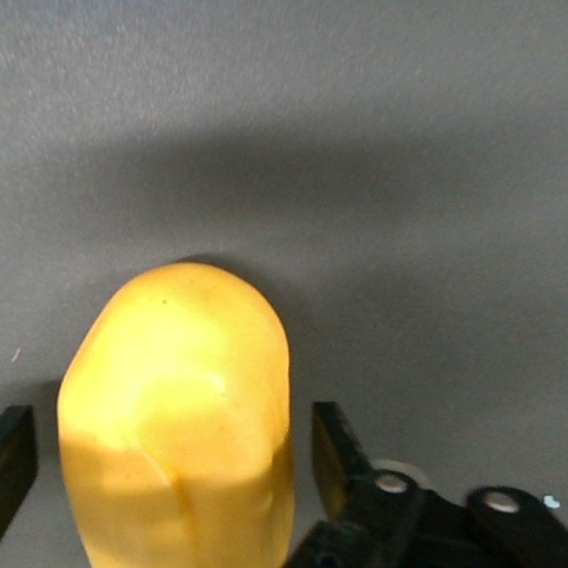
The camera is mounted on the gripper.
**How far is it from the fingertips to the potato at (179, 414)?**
Approximately 63 mm.

